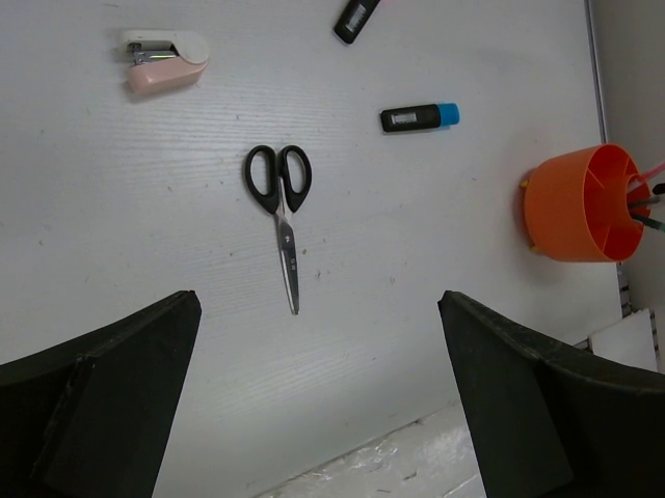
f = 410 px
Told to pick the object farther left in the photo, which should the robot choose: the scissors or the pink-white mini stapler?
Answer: The pink-white mini stapler.
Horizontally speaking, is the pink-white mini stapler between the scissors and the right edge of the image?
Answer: No.
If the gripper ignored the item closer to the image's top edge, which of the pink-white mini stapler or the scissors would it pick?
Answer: The scissors.
